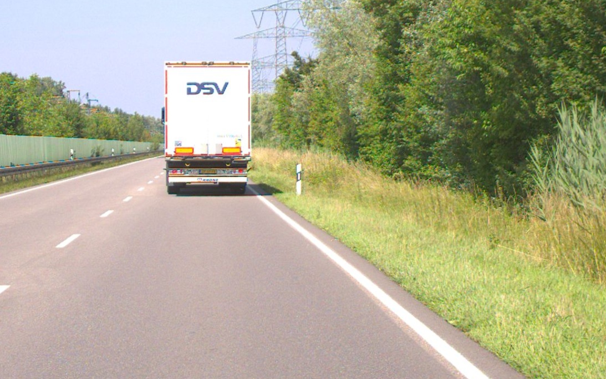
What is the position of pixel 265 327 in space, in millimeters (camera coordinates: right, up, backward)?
(-299, -1099, -15326)

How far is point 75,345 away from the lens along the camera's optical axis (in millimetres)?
14434

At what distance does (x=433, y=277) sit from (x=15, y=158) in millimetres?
50364

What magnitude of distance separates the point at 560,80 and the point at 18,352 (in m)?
24.7

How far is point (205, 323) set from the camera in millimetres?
15710

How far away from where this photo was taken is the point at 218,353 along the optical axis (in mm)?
13503

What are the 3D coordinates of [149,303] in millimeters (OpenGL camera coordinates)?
(-1428, -1057, -17699)

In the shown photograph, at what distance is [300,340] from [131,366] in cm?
197

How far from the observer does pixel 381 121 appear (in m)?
79.4

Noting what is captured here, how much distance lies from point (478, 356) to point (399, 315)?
10.9 ft

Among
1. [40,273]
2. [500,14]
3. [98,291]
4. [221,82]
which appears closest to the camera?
[98,291]

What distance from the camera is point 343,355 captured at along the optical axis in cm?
1338

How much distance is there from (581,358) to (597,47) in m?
22.7

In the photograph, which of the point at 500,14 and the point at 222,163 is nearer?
the point at 500,14

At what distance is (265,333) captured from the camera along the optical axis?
15.0m

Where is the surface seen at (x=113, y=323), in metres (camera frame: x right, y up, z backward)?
(-1.57, -1.11, -15.74)

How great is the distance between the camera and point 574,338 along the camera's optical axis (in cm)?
1330

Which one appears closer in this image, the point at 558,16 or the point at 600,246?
the point at 600,246

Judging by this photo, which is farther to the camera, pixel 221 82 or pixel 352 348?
pixel 221 82

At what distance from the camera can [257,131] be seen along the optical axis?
2175 inches

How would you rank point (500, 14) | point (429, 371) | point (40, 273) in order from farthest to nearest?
point (500, 14), point (40, 273), point (429, 371)

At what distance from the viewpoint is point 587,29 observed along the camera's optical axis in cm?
3550

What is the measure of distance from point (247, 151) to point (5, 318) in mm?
39143
